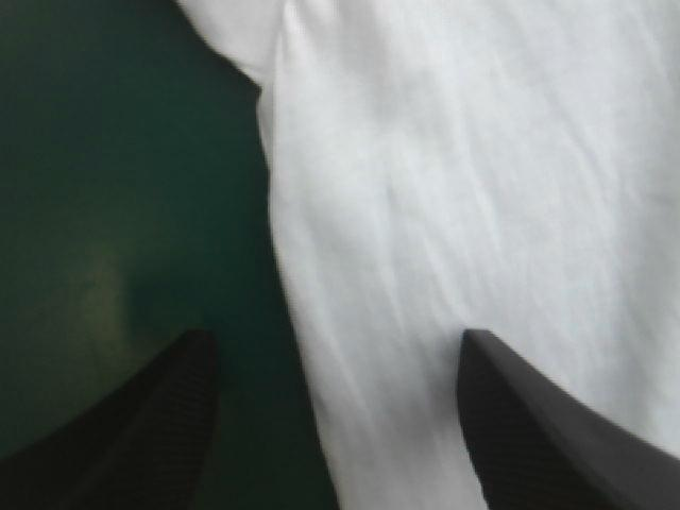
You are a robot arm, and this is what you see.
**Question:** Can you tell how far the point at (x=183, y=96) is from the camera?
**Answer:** About 11.7cm from the camera.

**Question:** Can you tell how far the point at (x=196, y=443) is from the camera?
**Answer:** About 10.5cm from the camera.

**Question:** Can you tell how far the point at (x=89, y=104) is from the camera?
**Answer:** About 11.7cm from the camera.

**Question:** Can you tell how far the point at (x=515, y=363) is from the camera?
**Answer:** About 9.8cm from the camera.

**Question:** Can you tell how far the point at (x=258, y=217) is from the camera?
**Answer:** About 12.2cm from the camera.

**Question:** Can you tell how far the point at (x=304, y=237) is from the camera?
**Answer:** About 11.6cm from the camera.

